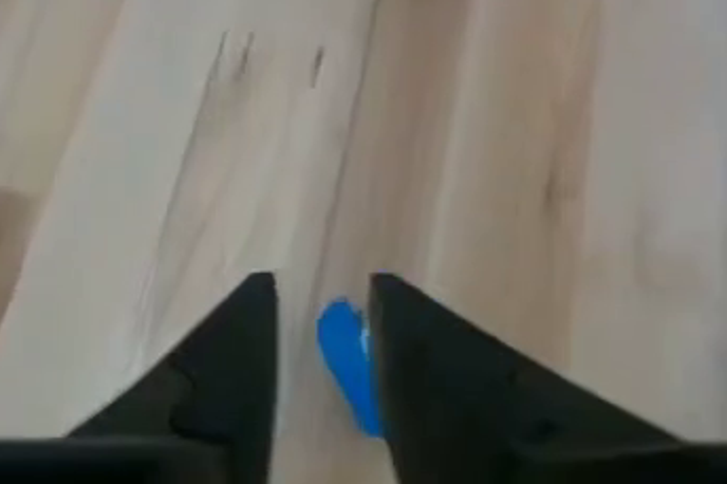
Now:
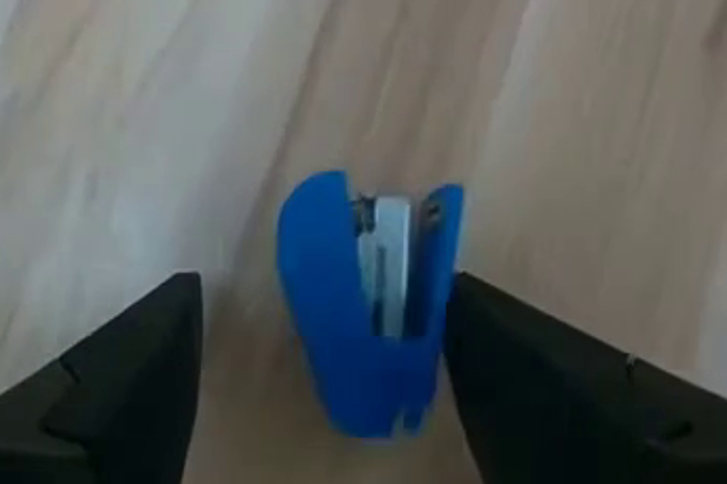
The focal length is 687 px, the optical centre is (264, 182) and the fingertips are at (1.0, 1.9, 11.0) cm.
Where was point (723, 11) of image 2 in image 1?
[551, 177]
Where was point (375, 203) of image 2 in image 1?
[365, 311]
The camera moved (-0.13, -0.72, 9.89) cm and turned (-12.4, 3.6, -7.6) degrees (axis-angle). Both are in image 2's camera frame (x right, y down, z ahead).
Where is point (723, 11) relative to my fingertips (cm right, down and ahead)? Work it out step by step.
In image 1: (551, 177)
Lens distortion: small
With the camera's turn undone = (551, 177) rotated by (12.4, -3.6, 7.6) degrees = (514, 64)
Parallax in x = 514 − 723 = -209 px
Pixels from centre = 514 − 264 = 250 px
Depth = (focal length × move right − pixels from centre × move ahead) ÷ parallax = (687 × (-0.13) − 250 × 9.89) ÷ (-209) = (-89.31 − 2472.5) ÷ (-209) = -2561.81 ÷ (-209) = 12.3 cm
Right of the camera ≈ 8.4 cm
Down from the camera ≈ -3.1 cm
Offset = (right, down, depth) − fingertips = (8.4, -3.1, 12.3) − (1.0, 1.9, 11.0) = (7.4, -5.0, 1.3) cm
Is that point where the fingertips would close? no
